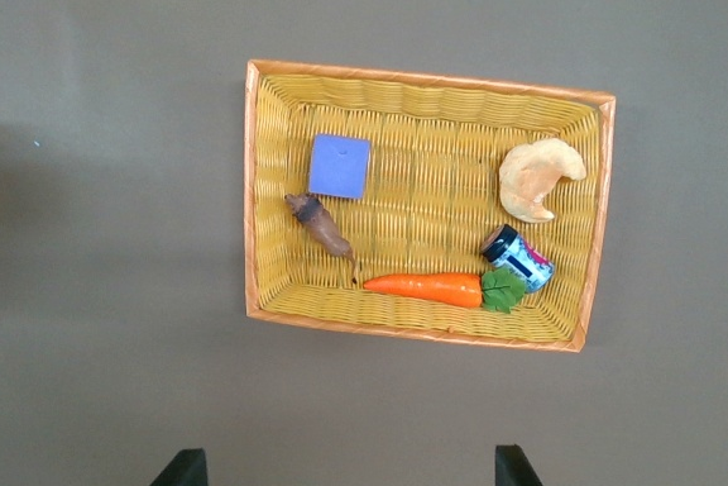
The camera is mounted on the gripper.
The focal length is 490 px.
Pushing the orange carrot in a straight line until it touches the purple cube at (339, 162): which way does the orange carrot travel in the camera's view, left or right? Left
Using the usual image convention with the origin at the top-left corner, which has a greater row index: the orange carrot or the purple cube at (339, 162)? The orange carrot
If a lidar swept both from the same distance, which of the yellow tray at (440, 130) or the purple cube at (339, 162) would it hit with more beams? The yellow tray
A point further along the ray from the orange carrot past the purple cube at (339, 162) lies on which side of the purple cube at (339, 162), left or right? Left
Is the statement that the yellow tray at (440, 130) outsizes the purple cube at (339, 162) in real life untrue? No
